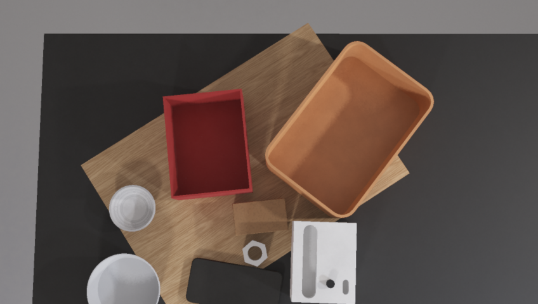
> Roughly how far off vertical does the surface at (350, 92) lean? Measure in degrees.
90°
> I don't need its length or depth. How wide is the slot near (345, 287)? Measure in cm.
1 centimetre
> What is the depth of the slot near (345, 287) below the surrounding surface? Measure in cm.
1 centimetre
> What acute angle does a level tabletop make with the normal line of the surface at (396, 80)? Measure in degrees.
0°
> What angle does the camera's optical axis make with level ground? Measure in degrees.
83°
